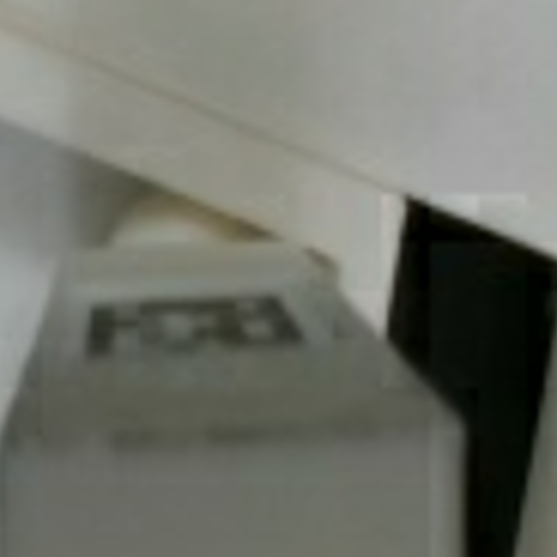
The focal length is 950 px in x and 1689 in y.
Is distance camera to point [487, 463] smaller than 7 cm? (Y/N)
N
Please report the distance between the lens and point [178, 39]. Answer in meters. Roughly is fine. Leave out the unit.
0.12
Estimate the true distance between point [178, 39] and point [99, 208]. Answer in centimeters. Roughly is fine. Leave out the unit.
3
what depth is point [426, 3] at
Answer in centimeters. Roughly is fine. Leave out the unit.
12
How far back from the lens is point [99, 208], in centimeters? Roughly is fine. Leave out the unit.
15
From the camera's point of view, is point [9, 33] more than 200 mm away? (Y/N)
N
